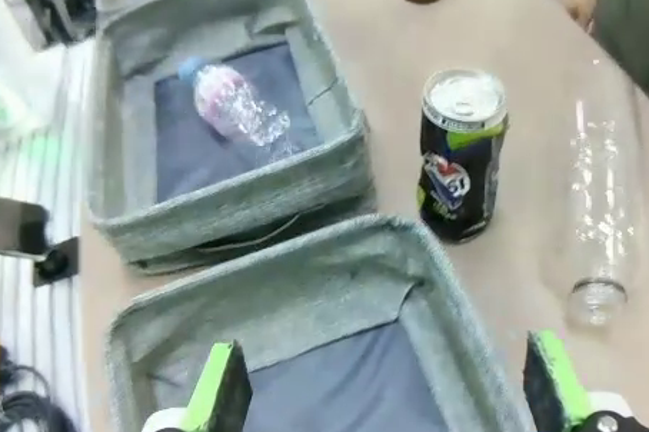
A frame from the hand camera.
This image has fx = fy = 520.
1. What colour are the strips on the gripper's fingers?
The strips on the gripper's fingers are bright green.
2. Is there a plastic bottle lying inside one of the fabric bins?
Yes, there is.
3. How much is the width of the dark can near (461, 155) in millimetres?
54 mm
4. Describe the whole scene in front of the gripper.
Two greyish-green fabric bins sit on a beige surface, the farther one holding a clear plastic bottle and the nearer one looking empty. To their right are a mostly black drink can standing upright and another clear bottle. The two fingers of a gripper show at the bottom of the view.
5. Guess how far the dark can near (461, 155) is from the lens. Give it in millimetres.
336 mm
